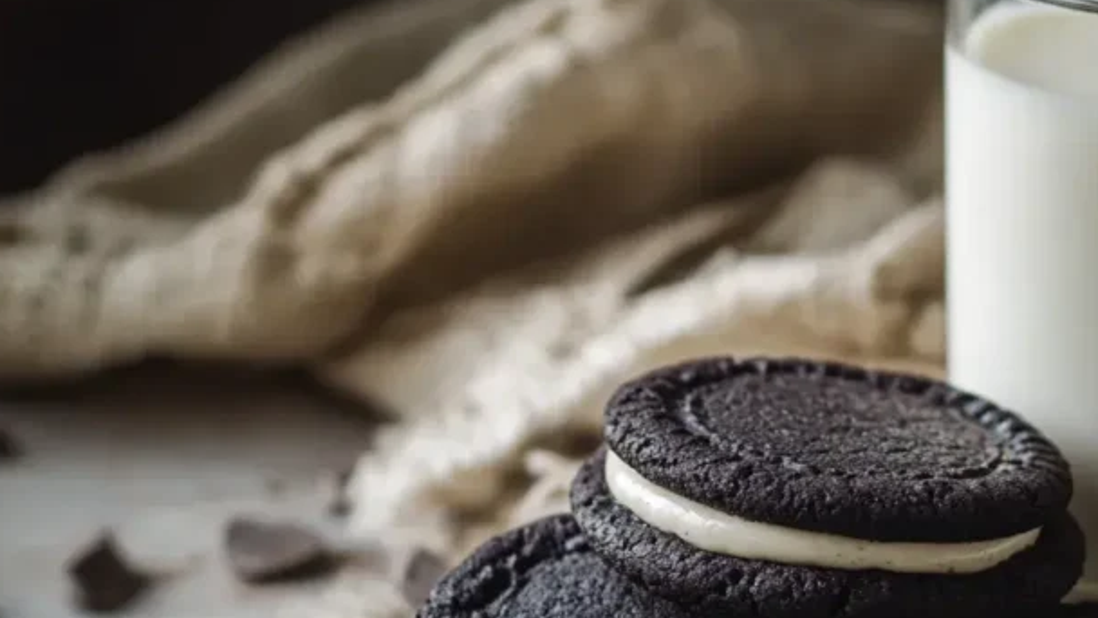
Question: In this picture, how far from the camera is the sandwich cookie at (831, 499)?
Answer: ~0.451 m.

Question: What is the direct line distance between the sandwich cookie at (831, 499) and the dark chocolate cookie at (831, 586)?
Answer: ~0.012 m.

